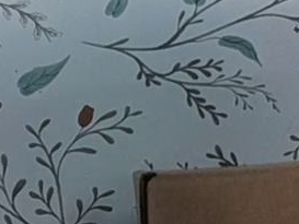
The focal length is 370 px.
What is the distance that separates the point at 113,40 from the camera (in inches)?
7.81

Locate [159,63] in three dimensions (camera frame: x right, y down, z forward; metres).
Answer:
(0.005, -0.026, 0.198)

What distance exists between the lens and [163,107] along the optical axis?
7.65 inches

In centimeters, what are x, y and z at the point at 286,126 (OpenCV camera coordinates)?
(7.5, 0.8, 19.6)

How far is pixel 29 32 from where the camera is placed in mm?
197

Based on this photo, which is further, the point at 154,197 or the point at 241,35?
the point at 241,35

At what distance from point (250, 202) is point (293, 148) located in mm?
121

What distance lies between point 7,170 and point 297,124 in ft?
0.523

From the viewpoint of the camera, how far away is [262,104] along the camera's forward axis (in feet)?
0.647

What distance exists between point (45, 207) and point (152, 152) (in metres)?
0.063

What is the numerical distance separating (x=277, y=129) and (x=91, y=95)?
0.102 meters

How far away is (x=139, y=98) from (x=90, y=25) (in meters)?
0.048

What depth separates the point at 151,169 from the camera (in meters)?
0.189

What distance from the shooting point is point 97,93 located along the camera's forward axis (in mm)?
194

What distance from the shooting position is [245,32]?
20.3cm

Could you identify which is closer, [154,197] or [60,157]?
[154,197]

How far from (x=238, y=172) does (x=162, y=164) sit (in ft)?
0.323

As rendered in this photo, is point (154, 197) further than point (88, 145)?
No

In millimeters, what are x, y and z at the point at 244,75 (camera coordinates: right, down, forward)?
(52, -20, 199)

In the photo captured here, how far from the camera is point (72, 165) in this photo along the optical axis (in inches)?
7.39

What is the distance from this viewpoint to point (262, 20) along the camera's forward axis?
0.671 ft
